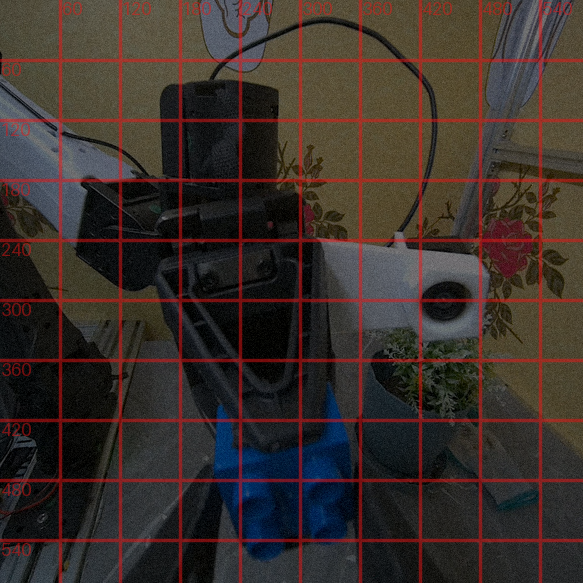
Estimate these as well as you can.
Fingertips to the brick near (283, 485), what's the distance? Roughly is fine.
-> 16 millimeters.
